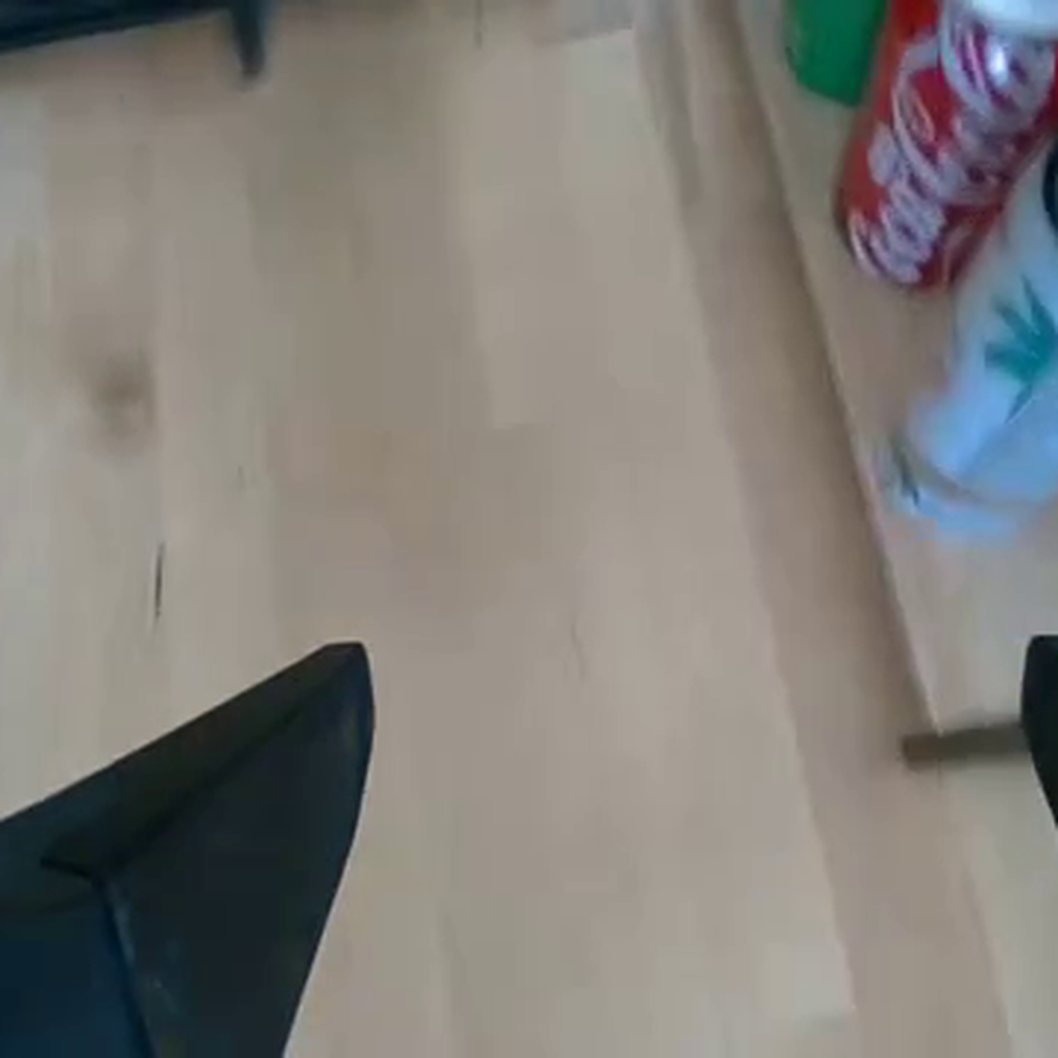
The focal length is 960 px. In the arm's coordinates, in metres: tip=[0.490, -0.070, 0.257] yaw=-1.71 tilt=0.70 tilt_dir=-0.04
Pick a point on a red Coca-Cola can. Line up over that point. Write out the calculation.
Red Coca-Cola can: at (997, 69)
Going straight down, the gripper lands at: (694, 806)
Gap right in the picture ≈ 0.079 m
Gap up in the picture ≈ 0.166 m
Picture right, in the arm's axes = (cos(yaw), sin(yaw)) = (cos(-1.71), sin(-1.71)) = (-0.139, -0.990)
Picture up, in the arm's axes = (-sin(yaw), cos(yaw)) = (0.990, -0.139)
Move = gap right * picture right + gap up * picture up = 0.079 * (-0.139, -0.990) + 0.166 * (0.990, -0.139) = (0.153, -0.101) m
New position = tip + move = (0.490, -0.070) + (0.153, -0.101) = (0.643, -0.171) m
Length of the move = sqrt(0.153^2 + (-0.101)^2) = 0.183 m
Lined up before the move (within 0.02 m)? 0.183 >= 0.02, so no
